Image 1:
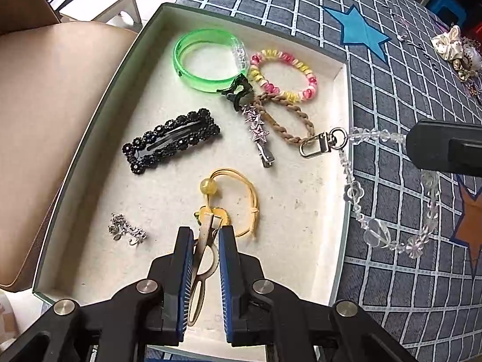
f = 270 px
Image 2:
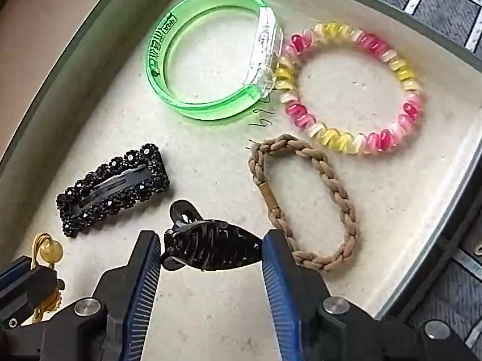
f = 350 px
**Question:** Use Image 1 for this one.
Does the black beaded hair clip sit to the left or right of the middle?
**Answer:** left

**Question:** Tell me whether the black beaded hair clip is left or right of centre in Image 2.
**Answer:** left

